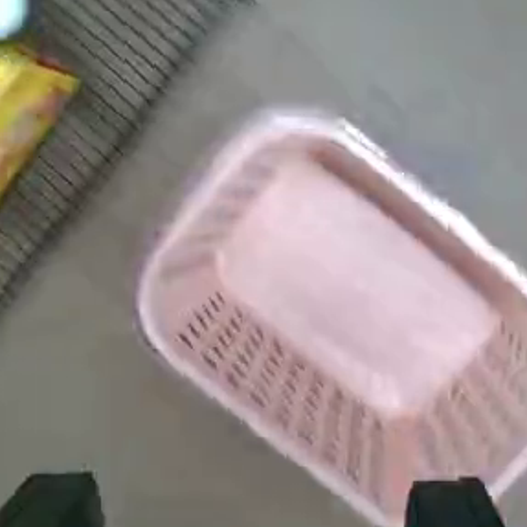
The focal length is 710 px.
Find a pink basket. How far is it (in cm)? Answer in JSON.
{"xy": [335, 305], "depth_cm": 63.3}
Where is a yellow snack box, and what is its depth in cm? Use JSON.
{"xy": [13, 94], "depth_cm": 54.3}
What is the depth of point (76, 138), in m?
0.627
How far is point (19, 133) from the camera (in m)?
0.584
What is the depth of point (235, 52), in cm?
61.0
